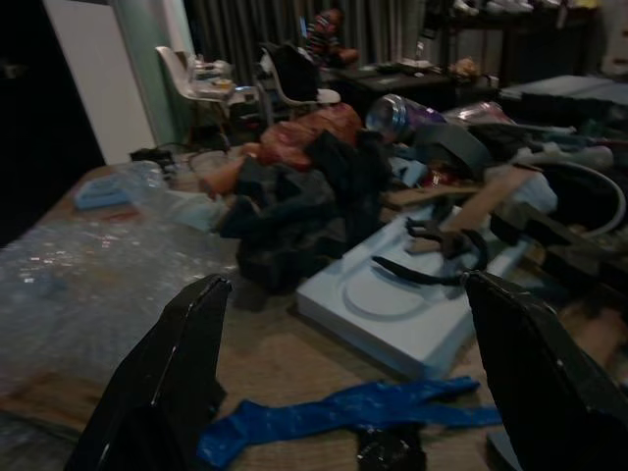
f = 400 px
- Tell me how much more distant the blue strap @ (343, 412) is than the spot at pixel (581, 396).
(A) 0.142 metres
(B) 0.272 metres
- (A)
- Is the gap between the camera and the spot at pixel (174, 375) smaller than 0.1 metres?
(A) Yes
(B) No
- (A)
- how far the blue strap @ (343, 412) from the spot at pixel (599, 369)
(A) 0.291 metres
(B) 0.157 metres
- (B)
